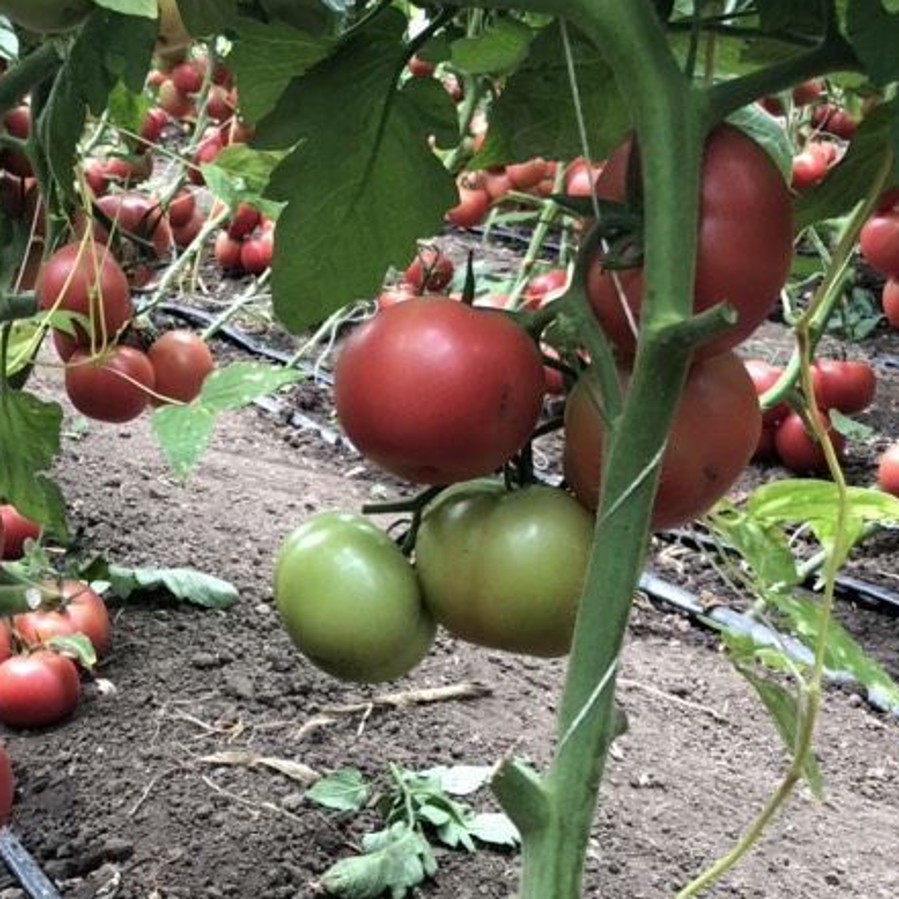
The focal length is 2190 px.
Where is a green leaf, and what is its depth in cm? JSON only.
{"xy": [352, 172], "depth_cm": 80.7}
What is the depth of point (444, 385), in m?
0.728
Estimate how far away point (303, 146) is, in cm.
80.8
